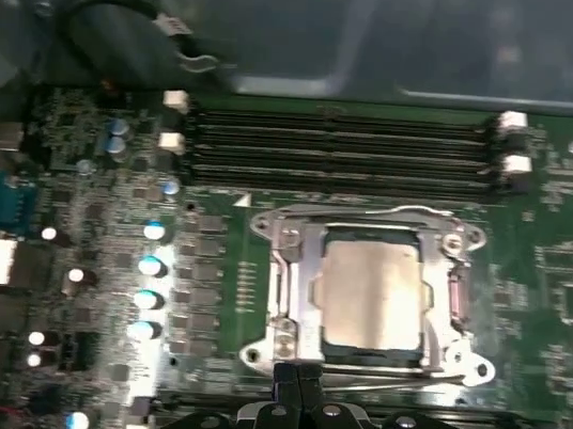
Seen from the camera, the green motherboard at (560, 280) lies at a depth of 0.188 meters.
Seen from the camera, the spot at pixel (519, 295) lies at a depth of 0.185 meters.
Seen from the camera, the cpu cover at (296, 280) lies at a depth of 0.177 meters.
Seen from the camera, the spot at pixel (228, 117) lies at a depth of 0.196 meters.
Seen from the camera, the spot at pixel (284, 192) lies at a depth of 0.191 meters.
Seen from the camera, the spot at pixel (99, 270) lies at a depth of 0.179 meters.
